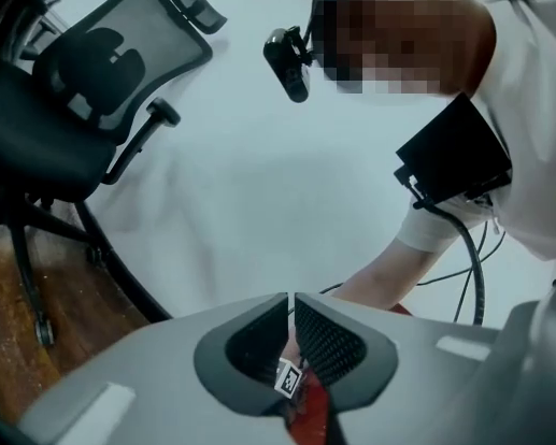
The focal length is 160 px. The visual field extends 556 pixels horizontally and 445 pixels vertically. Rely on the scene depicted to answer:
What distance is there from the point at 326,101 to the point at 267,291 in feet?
1.914

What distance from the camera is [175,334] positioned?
59 millimetres

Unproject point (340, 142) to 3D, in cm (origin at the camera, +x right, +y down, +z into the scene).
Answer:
(17.1, -22.8, 40.5)

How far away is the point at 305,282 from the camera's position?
405 mm

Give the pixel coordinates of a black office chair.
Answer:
[85,105]

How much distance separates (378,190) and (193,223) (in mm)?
526

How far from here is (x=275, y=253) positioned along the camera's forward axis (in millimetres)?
414

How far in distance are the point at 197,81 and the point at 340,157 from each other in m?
0.577

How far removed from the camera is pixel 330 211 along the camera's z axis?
1.314 ft

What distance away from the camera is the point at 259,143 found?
0.423 m

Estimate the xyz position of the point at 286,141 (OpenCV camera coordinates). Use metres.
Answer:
(0.020, -0.224, 0.417)

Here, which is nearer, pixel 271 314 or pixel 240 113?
pixel 271 314

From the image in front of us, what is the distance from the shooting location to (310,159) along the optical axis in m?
0.410

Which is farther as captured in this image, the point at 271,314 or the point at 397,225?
the point at 397,225

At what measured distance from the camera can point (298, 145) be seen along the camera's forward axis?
414 millimetres

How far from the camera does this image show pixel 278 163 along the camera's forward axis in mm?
417

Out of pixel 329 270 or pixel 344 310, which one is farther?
pixel 329 270

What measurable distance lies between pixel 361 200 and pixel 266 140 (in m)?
0.311
